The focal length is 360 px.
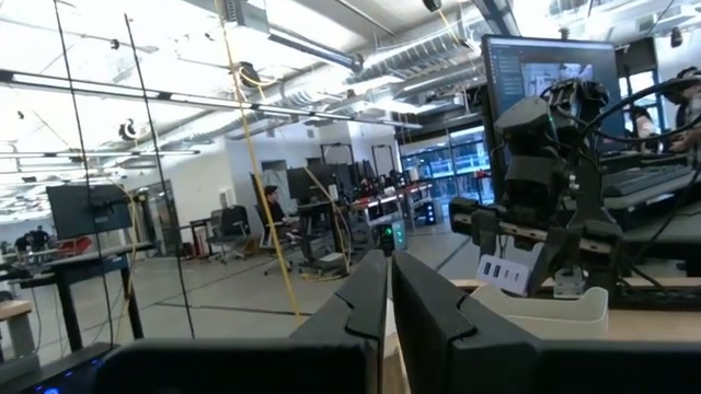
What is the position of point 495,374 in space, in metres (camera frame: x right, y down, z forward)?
(0.018, 0.022, 0.045)

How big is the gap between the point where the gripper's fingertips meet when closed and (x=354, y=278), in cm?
2.7

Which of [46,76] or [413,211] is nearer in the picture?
[46,76]

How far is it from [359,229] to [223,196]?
8.570 feet

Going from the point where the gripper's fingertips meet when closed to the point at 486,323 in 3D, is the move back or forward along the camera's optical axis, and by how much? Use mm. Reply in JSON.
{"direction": "back", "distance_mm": 47}

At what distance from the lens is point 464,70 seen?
5.400 meters

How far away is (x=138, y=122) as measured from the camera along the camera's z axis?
16.603 feet

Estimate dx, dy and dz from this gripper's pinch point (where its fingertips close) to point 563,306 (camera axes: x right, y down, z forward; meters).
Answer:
(0.333, 0.155, 0.464)

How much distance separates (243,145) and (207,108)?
950 mm

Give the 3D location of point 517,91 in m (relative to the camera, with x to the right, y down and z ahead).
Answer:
(0.513, -0.342, 1.102)

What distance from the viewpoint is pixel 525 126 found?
0.416 meters

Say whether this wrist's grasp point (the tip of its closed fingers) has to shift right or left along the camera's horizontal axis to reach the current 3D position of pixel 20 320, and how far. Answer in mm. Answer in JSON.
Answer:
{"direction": "left", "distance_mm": 1772}

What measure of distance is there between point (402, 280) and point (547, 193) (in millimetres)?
364

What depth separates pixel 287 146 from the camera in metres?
6.042

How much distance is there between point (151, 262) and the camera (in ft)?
20.772

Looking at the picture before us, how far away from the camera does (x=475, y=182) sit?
18.379ft

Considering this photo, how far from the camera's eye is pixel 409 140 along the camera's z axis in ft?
19.188

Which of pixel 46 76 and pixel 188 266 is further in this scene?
pixel 188 266

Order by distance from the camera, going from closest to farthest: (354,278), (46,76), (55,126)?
(354,278), (46,76), (55,126)

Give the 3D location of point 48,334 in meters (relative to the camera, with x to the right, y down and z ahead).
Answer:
(-2.806, 1.233, 3.232)

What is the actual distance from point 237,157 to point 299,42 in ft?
9.616

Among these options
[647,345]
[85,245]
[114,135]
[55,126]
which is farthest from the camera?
[114,135]

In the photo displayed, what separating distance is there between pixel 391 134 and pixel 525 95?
4.888 metres

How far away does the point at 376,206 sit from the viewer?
526.6 cm

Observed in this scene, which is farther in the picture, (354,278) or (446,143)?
(446,143)

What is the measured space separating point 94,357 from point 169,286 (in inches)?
136.73

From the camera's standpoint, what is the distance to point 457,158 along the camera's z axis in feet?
18.524
